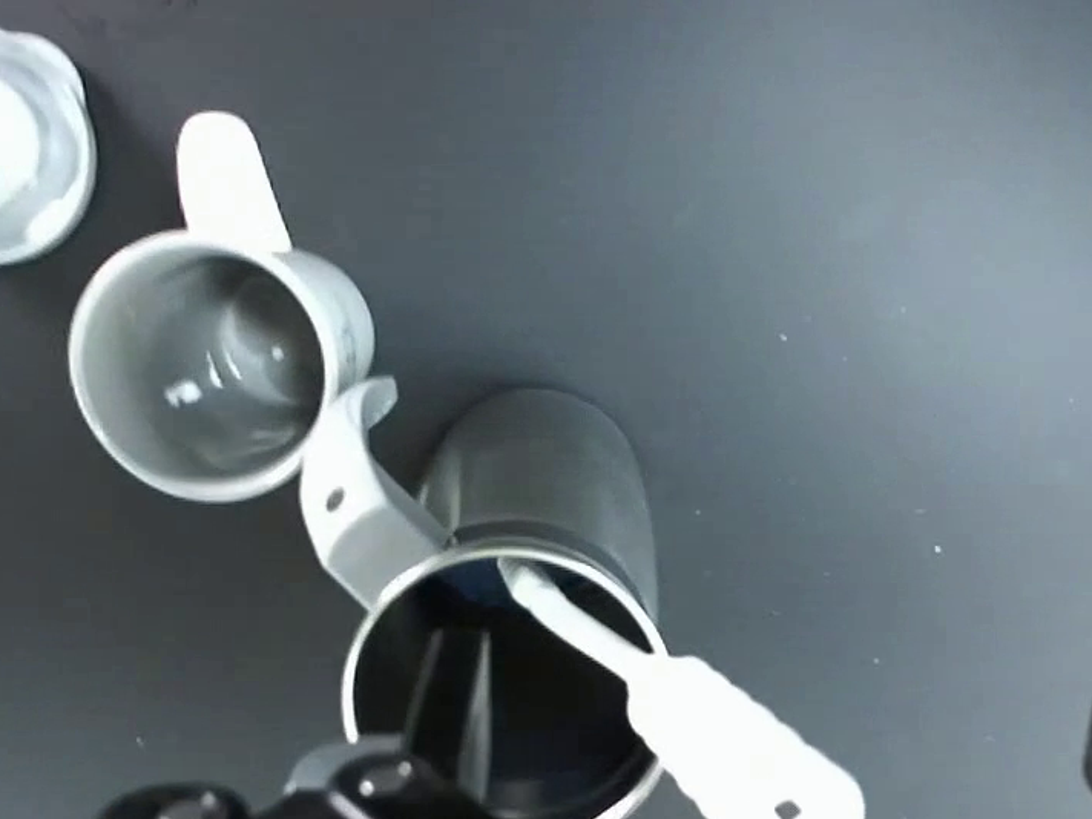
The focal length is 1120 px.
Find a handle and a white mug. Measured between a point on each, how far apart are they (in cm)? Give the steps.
Handle: at (227, 195), depth: about 36.9 cm
White mug: at (220, 336), depth: about 46.8 cm
Offset in the image plane: about 4.4 cm
Depth offset = 46.8 - 36.9 = 9.9 cm
Straight-line distance = sqrt(offset in the image plane^2 + depth offset^2) = sqrt(4.4^2 + 9.9^2) = 10.8 cm
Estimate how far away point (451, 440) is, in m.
0.455
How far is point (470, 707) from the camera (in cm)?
13.4
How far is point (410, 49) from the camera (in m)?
0.451
